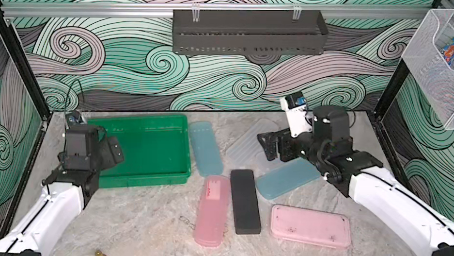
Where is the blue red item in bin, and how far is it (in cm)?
(450, 51), 85.7 cm
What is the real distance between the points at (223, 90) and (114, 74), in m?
0.372
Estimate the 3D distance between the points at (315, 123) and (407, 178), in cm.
64.4
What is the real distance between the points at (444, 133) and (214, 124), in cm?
66.3
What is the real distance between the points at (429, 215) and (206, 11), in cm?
72.1
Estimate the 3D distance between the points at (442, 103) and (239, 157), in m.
0.535
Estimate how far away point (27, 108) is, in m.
1.167
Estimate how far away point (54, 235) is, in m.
0.529
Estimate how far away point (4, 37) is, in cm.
101.6
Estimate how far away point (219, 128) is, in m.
1.187
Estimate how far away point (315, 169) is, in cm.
66.3
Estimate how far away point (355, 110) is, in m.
1.265
